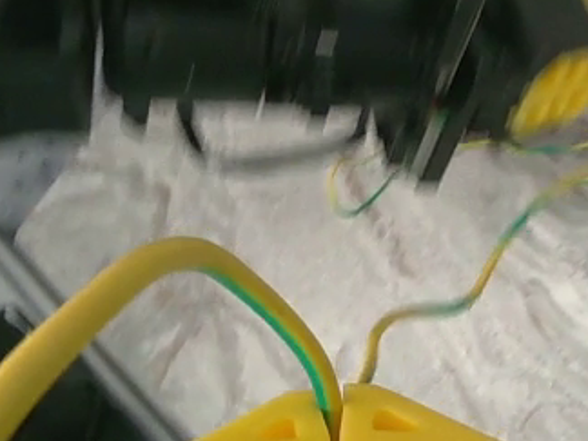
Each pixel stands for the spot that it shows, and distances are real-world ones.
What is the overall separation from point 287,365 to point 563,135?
230 millimetres

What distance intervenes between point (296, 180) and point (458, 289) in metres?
0.166

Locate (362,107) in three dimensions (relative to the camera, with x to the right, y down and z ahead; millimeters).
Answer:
(25, -41, 257)

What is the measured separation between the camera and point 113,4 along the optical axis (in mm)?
220

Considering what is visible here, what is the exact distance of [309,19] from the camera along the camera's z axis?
0.234 metres

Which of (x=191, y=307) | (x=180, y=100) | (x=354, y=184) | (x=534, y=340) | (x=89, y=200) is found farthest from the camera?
(x=89, y=200)

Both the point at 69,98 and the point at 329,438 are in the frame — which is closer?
the point at 329,438

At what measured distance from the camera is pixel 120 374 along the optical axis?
554 millimetres

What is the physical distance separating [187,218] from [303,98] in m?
0.357

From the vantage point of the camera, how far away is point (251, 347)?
1.627 ft

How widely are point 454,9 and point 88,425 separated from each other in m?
0.418

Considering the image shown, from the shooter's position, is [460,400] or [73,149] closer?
[460,400]

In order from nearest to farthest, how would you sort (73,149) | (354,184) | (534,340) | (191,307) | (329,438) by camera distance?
1. (329,438)
2. (534,340)
3. (354,184)
4. (191,307)
5. (73,149)

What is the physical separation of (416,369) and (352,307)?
63mm

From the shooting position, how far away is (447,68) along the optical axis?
0.791 feet

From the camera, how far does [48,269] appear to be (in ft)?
2.191

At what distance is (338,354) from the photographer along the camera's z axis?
1.488 ft

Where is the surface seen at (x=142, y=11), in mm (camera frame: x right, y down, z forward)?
(-48, -67, 223)

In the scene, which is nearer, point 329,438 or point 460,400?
point 329,438

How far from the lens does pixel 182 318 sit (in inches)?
21.42

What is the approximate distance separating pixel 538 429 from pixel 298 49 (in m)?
0.245

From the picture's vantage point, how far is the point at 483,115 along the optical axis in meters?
0.261

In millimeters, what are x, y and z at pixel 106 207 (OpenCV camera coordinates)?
(-172, -13, 660)
